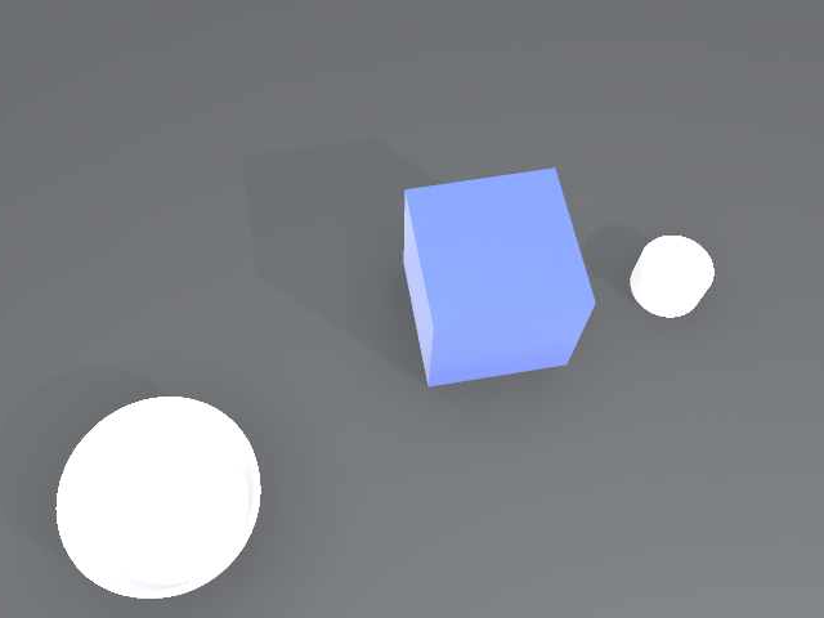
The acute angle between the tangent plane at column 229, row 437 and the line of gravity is 13°.
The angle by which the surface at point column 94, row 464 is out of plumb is 15°.
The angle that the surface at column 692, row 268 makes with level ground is 0°.
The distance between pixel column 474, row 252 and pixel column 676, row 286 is 0.10m.
